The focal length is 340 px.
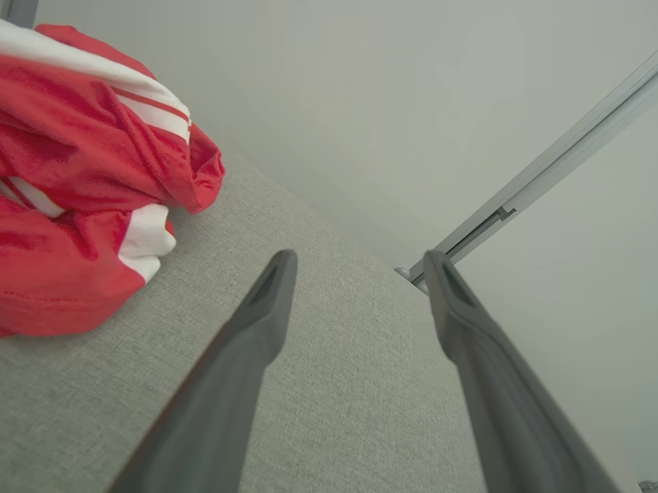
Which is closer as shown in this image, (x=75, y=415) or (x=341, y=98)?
(x=75, y=415)

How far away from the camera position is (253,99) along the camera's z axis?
0.67 meters

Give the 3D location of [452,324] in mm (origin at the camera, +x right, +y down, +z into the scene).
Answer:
(29, 19, 77)

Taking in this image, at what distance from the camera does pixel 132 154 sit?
0.647 ft

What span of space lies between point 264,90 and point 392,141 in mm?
266

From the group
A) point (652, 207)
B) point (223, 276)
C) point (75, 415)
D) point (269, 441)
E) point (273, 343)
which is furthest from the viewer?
point (652, 207)

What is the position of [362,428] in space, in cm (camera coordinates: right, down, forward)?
(2.5, 13.4, 24.7)

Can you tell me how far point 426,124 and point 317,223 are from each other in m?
0.34

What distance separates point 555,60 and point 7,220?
710 mm

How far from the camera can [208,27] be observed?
0.63 meters

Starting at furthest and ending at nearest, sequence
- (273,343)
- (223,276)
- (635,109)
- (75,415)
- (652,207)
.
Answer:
(652,207) → (635,109) → (223,276) → (75,415) → (273,343)

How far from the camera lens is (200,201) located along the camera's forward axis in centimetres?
23.7

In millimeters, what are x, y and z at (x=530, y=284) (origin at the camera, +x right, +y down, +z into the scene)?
(463, 89, 724)

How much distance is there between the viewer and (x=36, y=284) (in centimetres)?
15.7

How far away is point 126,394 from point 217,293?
87 millimetres

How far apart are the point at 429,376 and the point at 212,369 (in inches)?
12.15

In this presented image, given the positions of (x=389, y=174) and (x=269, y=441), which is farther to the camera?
(x=389, y=174)

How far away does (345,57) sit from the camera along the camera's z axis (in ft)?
1.96

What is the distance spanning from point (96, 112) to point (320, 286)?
8.45 inches

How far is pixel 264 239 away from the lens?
0.33 metres

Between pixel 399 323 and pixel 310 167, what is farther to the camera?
pixel 310 167

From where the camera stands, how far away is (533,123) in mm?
570

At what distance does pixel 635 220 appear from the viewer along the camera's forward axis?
60.0 cm
